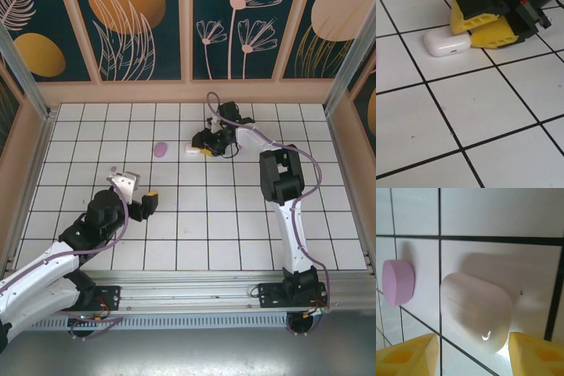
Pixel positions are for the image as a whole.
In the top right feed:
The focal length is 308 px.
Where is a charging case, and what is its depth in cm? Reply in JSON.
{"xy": [447, 43], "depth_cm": 39.6}
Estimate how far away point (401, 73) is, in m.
0.377
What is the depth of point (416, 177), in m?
0.288
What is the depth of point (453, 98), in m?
0.359
